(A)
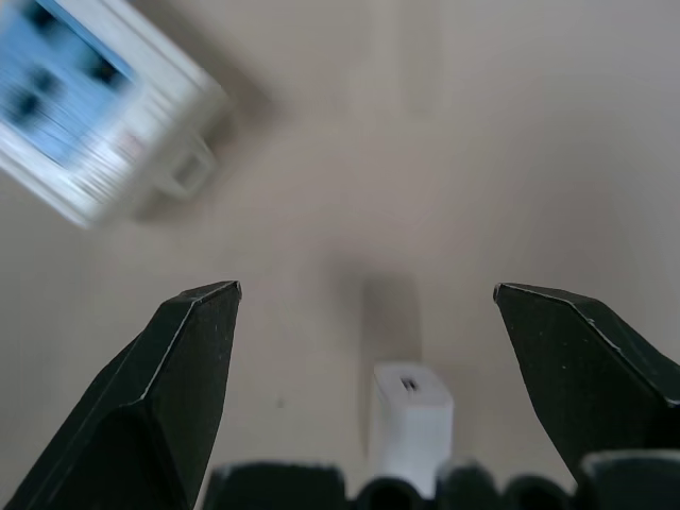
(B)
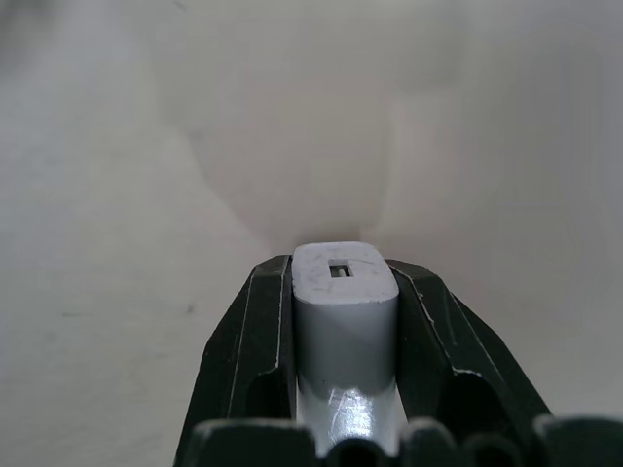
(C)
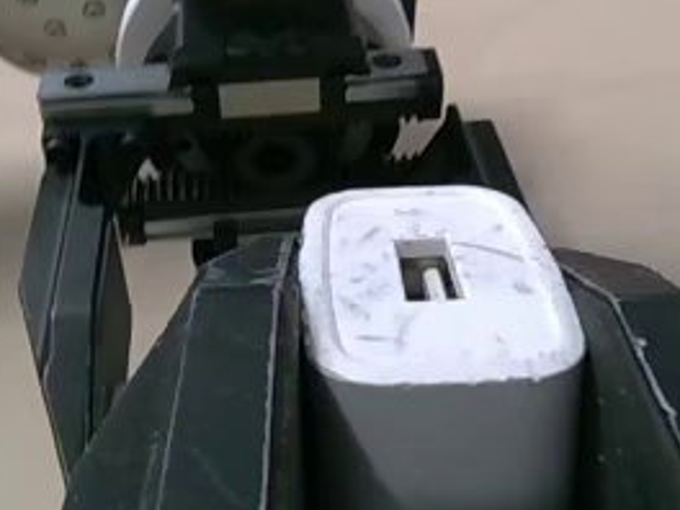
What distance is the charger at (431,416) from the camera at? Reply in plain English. The charger at (431,416) has a depth from the camera of 2.9 inches.
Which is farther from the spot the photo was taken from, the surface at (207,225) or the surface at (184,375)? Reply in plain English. Between the surface at (207,225) and the surface at (184,375), the object deeper in the scene is the surface at (207,225).
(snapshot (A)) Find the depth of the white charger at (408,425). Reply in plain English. Measured from the camera, the white charger at (408,425) is 5.9 inches away.
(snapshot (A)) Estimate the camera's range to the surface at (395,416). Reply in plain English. The surface at (395,416) lies at roughly 5.9 inches from the camera.
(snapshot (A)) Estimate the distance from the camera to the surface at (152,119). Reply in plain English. The surface at (152,119) lies at roughly 4.9 inches from the camera.
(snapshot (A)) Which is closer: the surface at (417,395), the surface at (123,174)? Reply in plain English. Of the surface at (123,174) and the surface at (417,395), the one nearer the lens is the surface at (123,174).
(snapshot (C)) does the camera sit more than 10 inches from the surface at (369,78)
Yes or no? No.
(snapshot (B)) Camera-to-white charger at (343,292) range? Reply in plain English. Seen from the camera, the white charger at (343,292) lies at a depth of 3.0 inches.
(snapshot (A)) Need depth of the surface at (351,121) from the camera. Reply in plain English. The surface at (351,121) has a depth from the camera of 6.7 inches.
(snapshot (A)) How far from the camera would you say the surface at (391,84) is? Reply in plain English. The picture puts the surface at (391,84) at a depth of 6.8 inches.
